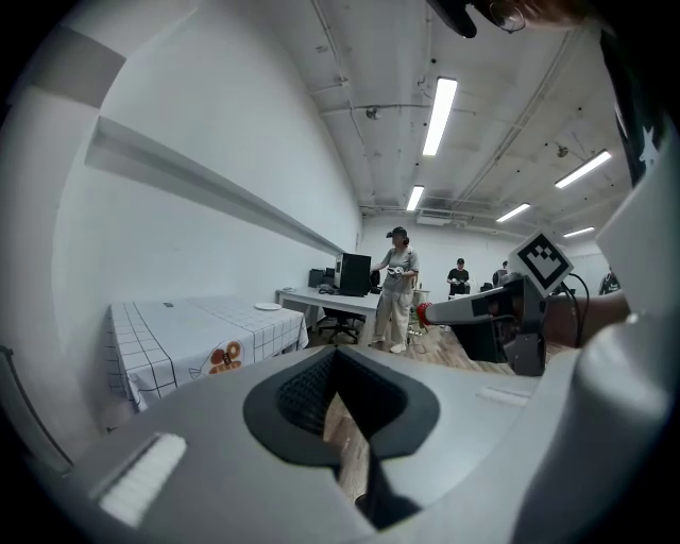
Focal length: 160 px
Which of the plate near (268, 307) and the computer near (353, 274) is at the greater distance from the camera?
The computer
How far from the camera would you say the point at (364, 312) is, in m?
About 1.348 meters
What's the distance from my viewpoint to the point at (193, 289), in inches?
About 30.3 inches
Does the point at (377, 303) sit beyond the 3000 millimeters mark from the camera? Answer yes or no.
No
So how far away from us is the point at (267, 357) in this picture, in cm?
About 60.1 centimeters
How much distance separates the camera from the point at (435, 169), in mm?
About 2695 millimeters
